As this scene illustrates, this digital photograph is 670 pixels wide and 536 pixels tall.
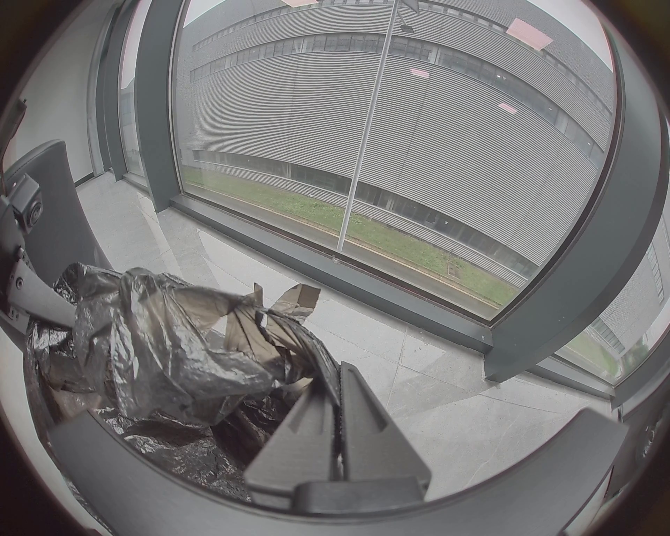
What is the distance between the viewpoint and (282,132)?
0.38m

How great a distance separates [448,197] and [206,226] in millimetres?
794

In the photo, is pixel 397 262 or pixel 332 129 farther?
pixel 397 262

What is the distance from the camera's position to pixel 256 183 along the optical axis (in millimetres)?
503

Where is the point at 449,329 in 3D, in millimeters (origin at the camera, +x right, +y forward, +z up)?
(298, 412, -155)

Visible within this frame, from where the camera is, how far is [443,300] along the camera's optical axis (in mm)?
463

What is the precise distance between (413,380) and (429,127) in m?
0.53

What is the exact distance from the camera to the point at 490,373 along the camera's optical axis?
34.5cm

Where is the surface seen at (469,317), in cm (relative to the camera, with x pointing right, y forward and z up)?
(38.9, 44.4, -13.7)

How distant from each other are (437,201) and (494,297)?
31.3 centimetres

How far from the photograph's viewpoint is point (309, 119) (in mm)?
341

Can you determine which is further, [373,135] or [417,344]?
[417,344]

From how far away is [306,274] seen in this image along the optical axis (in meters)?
0.52

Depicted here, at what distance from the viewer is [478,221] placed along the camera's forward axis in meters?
0.32

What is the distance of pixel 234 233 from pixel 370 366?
1.869 feet

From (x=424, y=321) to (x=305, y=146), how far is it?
0.53m

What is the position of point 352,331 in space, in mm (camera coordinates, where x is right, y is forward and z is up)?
(42, 419, -147)

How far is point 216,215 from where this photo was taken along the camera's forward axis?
59.9cm

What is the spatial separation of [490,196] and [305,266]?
1.565 ft

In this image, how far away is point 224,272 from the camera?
0.48 meters
